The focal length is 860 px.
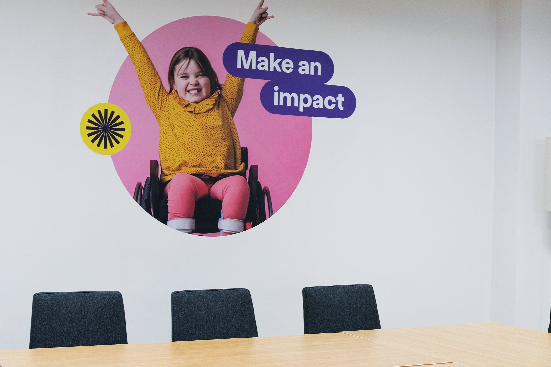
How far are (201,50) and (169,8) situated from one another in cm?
32

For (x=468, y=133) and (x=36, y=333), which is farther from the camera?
(x=468, y=133)

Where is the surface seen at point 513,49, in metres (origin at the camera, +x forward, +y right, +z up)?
(6.44, 1.80, 1.02)

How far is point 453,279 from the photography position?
6.45m

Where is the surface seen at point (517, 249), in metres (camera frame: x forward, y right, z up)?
(6.33, 1.81, -0.49)

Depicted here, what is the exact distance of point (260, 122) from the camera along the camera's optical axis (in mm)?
5761

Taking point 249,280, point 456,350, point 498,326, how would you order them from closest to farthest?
point 456,350 < point 498,326 < point 249,280

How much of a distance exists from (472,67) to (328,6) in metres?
1.29

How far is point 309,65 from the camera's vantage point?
5.94m

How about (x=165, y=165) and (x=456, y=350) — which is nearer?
(x=456, y=350)

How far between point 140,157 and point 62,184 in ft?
1.65

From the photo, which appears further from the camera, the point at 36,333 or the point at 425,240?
the point at 425,240

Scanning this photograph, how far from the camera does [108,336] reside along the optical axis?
4319mm

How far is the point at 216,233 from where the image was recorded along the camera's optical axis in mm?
5616

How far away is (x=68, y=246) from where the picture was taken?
5.26 m

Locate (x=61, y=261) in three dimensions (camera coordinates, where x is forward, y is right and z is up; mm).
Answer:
(5243, -1276, -468)

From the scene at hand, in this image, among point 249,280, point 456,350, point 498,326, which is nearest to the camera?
point 456,350

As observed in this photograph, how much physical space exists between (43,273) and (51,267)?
0.18ft

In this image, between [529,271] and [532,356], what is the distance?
108 inches

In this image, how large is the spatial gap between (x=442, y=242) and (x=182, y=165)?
2114mm

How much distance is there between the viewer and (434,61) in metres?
6.39

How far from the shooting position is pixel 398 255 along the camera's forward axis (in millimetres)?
6255

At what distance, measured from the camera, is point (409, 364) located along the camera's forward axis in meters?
3.59
